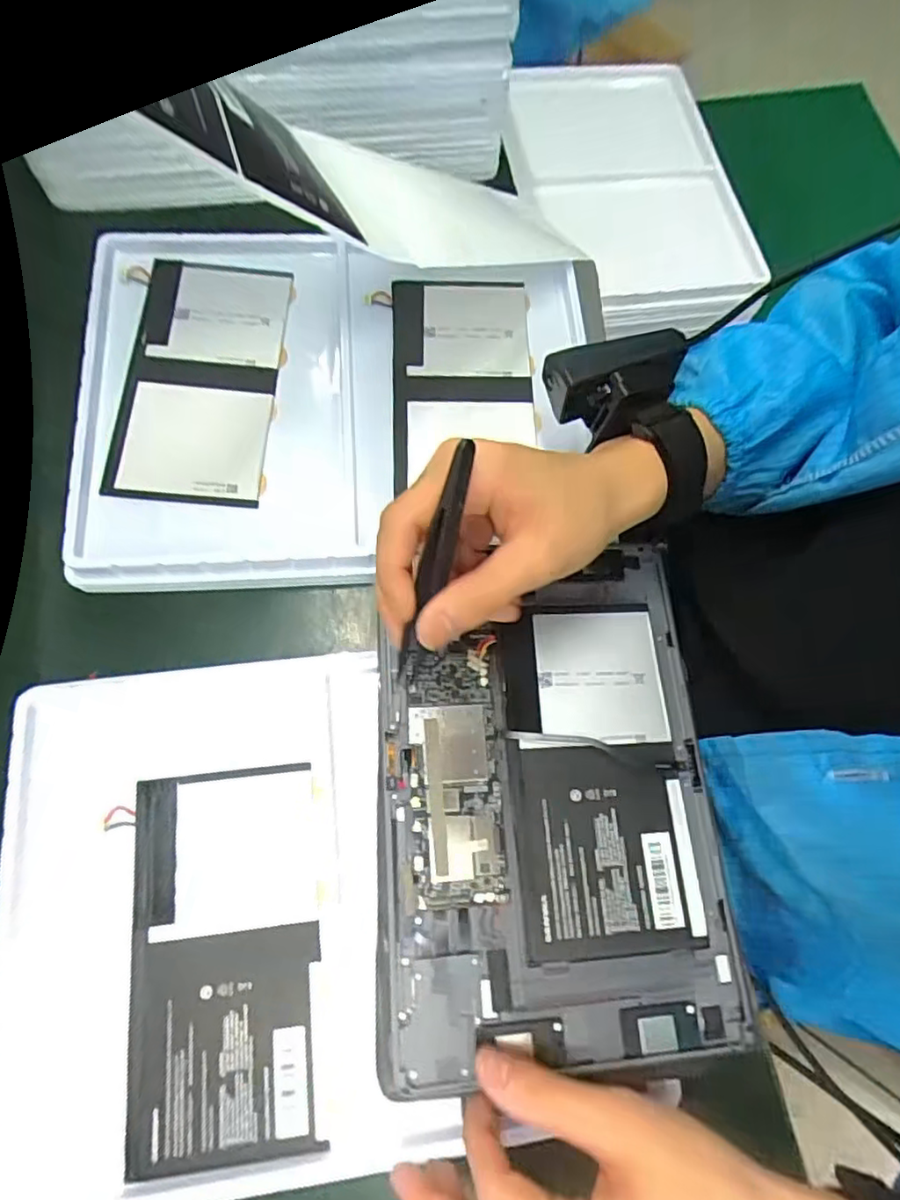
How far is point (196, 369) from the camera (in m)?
0.39
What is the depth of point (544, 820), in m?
0.32
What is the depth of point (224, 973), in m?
0.31
